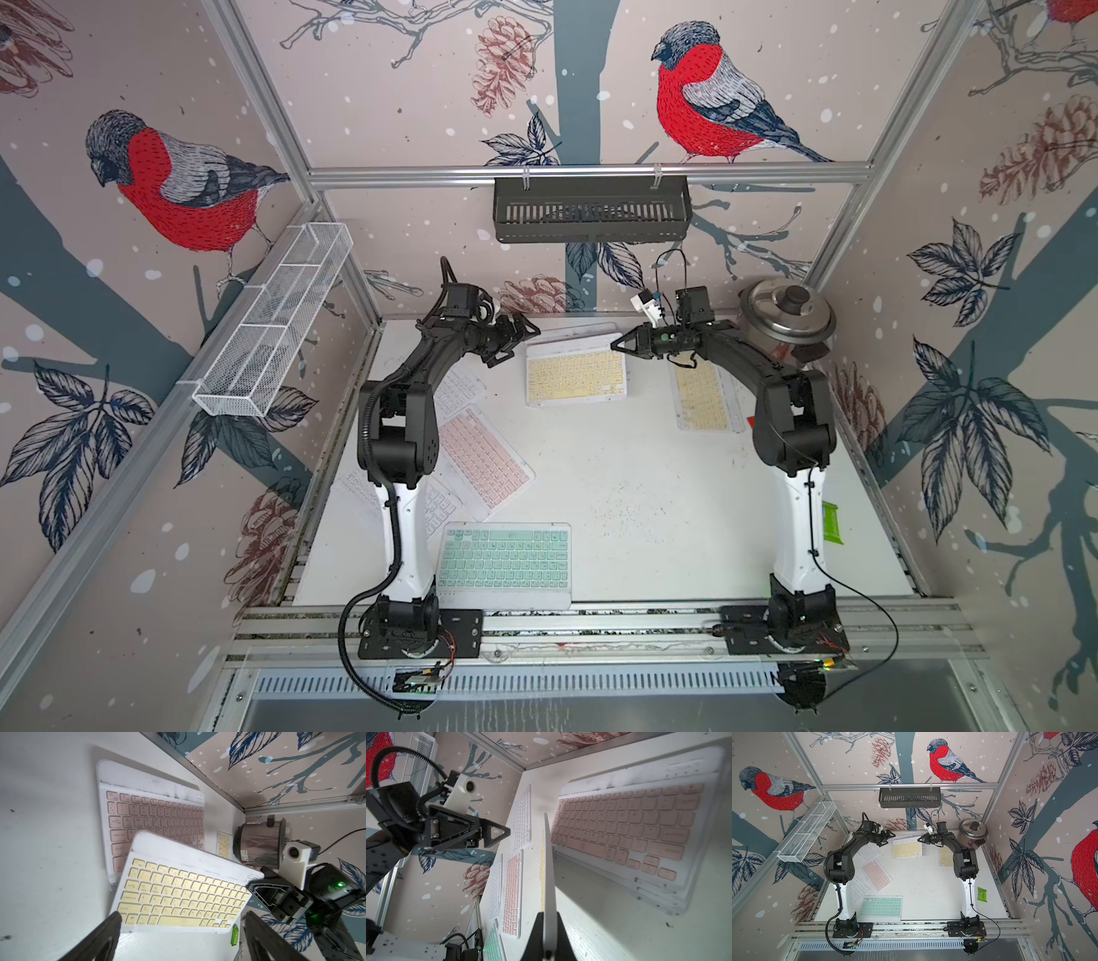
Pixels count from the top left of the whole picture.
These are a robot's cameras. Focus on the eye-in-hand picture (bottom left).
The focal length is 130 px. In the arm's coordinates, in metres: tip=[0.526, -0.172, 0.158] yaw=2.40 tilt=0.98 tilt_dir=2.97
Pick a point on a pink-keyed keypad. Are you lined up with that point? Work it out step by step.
Pink-keyed keypad: pixel (154, 817)
Where the gripper would land, going straight down: (106, 883)
Gap right in the image ≈ 0.070 m
Gap up in the image ≈ 0.094 m
Image right, in the arm's axes = (cos(yaw), sin(yaw)) = (cos(2.40), sin(2.40)) = (-0.737, 0.675)
Image up, in the arm's axes = (-sin(yaw), cos(yaw)) = (-0.675, -0.737)
Move = gap right × image right + gap up × image up = 0.070 × (-0.737, 0.675) + 0.094 × (-0.675, -0.737) = (-0.115, -0.022) m
Target = tip + move = (0.526, -0.172) + (-0.115, -0.022) = (0.411, -0.194) m
Length of the move = √((-0.115)² + (-0.022)²) = 0.117 m
Lined up (within 0.02 m)? 0.117 ≥ 0.02, so no
